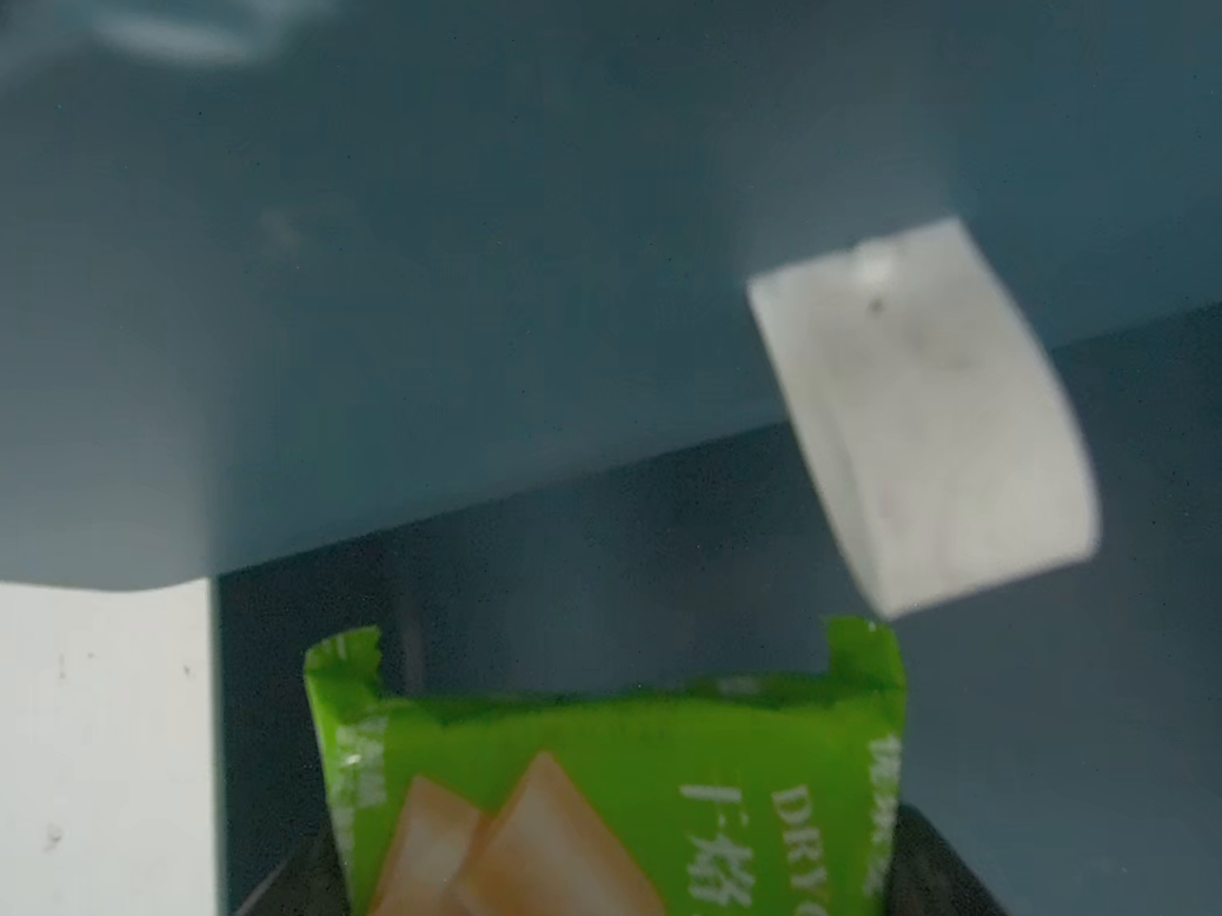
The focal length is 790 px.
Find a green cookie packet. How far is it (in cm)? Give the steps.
Position in the image: (612, 865)
Edges: (337, 841), (890, 841)
Size in the image = 890 - 337 = 553 px
Physical size ~ 4.9 cm
Distance from the camera = focal length * physical size / size in the image = 790 * 4.9 / 553 = 7.0 cm
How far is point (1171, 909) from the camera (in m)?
0.135
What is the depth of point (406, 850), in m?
0.070
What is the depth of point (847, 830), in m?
0.067
